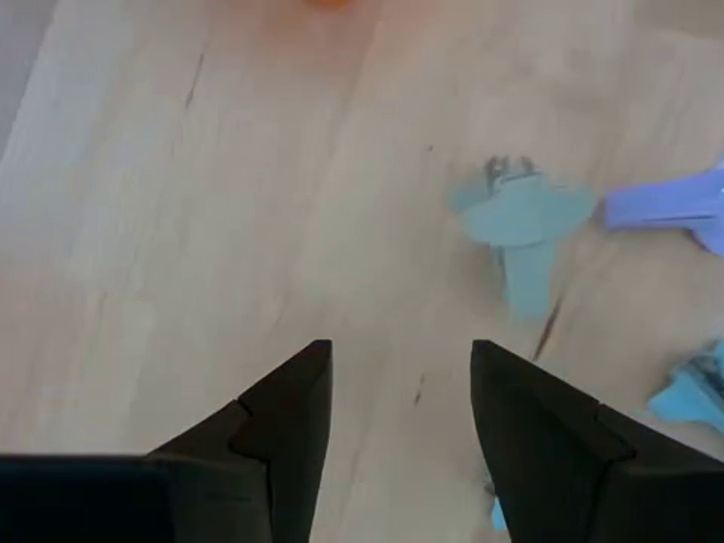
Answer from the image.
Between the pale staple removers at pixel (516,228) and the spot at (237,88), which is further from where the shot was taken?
The spot at (237,88) is the farther one.
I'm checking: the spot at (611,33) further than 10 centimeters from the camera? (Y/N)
Y
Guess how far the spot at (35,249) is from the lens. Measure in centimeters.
Somewhere near 20.3 centimeters.
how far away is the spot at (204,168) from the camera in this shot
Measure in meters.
Estimated at 0.199 meters.
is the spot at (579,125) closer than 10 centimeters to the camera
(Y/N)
N
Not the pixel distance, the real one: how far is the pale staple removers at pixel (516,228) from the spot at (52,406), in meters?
About 0.192 meters, straight-line.
